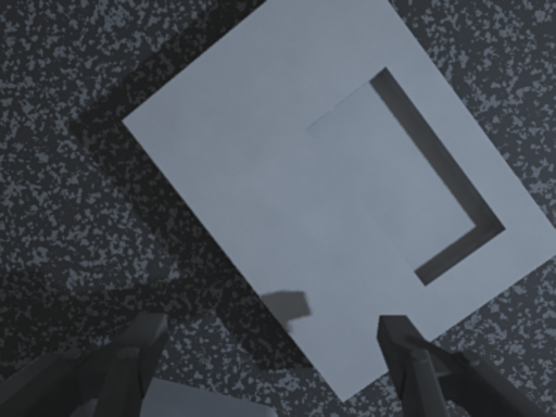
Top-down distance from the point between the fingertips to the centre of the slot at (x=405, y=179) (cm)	7.4
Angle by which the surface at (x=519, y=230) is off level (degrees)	0
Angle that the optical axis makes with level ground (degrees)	85
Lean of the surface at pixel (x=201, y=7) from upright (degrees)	90
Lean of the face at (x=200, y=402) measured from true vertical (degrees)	0
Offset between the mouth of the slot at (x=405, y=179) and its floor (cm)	0.7
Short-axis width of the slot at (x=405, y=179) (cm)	4.0
